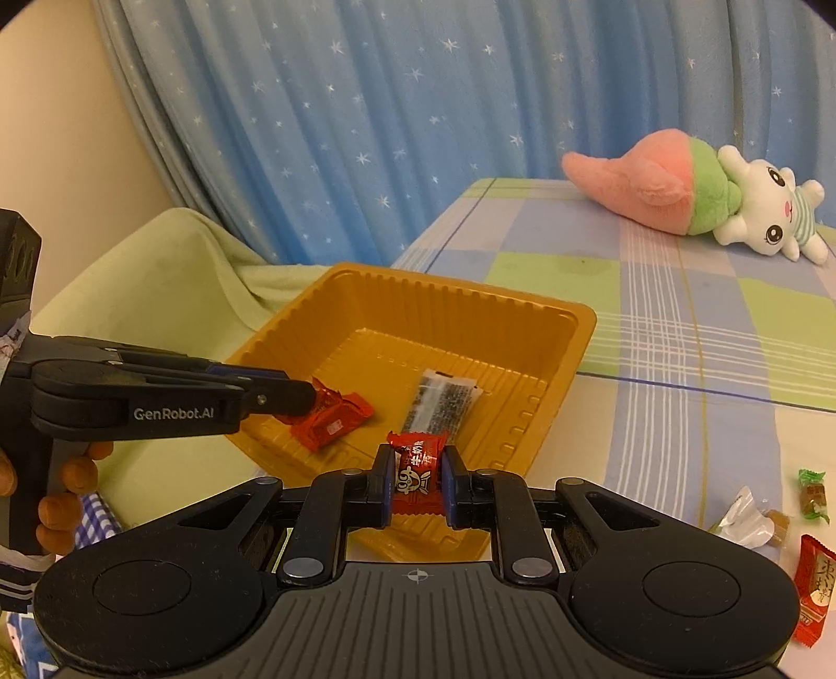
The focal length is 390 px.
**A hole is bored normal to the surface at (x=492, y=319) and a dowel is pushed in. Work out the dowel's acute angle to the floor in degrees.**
roughly 17 degrees

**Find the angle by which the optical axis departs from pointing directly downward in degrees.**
roughly 50 degrees

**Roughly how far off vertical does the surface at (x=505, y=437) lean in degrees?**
roughly 87 degrees

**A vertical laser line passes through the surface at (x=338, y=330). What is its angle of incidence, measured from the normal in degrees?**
roughly 73 degrees

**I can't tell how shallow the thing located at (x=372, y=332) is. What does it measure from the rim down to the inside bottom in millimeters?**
roughly 65 mm

